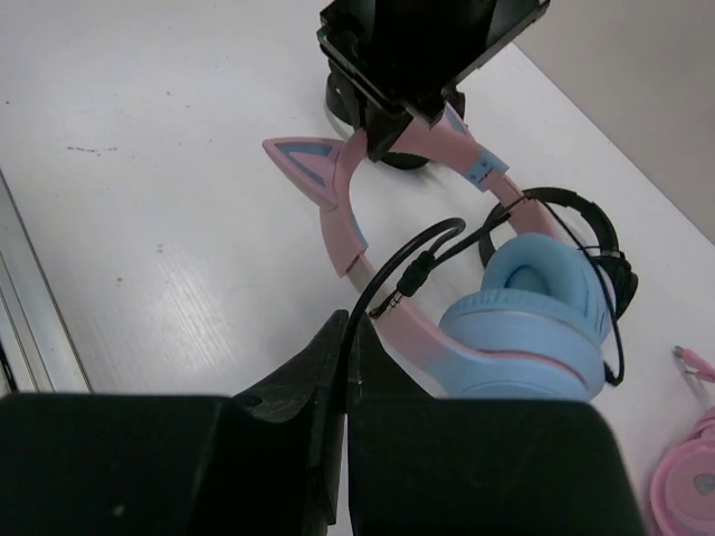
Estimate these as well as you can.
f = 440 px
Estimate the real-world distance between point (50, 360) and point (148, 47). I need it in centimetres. 35.4 centimetres
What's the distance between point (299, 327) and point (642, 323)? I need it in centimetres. 37.2 centimetres
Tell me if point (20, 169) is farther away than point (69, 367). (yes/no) yes
